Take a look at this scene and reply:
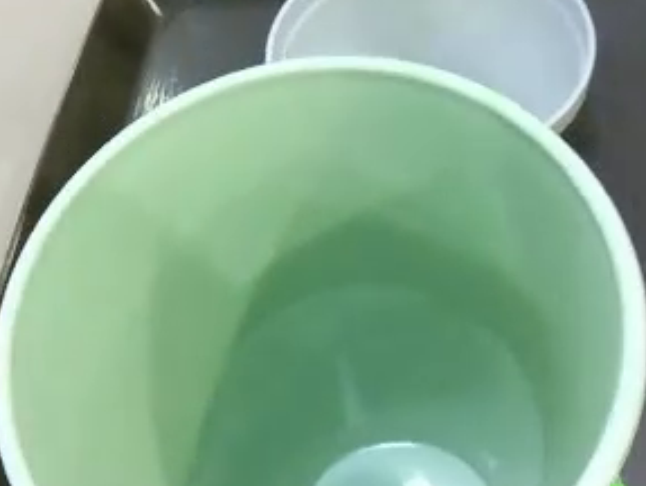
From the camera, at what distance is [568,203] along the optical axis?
0.340 feet

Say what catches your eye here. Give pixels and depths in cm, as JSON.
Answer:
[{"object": "cup", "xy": [323, 367], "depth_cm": 16.8}]

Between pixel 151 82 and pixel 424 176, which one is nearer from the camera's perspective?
pixel 424 176

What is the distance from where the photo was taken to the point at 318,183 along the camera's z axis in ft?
0.44

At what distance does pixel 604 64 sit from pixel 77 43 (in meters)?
0.25

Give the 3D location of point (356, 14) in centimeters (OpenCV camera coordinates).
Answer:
(1.3, -8.9, 31.0)

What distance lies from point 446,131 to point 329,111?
0.02 m

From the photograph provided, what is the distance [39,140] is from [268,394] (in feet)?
0.81

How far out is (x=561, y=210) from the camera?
10.7cm

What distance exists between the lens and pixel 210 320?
0.14m

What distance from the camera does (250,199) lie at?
0.13 metres

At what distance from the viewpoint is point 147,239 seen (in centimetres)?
12.6

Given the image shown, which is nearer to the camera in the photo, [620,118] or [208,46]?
[620,118]

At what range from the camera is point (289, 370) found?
0.16 meters

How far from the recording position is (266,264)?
0.14 metres

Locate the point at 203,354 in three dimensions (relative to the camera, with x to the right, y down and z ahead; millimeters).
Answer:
(-22, 20, 145)

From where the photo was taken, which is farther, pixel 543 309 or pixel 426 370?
pixel 426 370

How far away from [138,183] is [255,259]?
0.097ft
